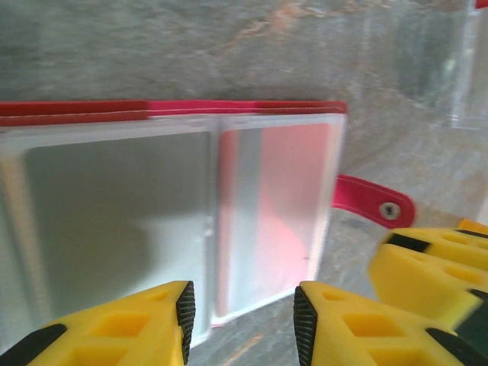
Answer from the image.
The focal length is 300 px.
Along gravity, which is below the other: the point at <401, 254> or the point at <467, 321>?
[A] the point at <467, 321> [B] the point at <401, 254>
[B]
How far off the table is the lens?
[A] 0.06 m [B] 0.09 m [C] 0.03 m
[B]
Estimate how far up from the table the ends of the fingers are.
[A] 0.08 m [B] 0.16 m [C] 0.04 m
[C]
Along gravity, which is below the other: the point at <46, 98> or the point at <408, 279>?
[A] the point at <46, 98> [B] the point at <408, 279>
[A]
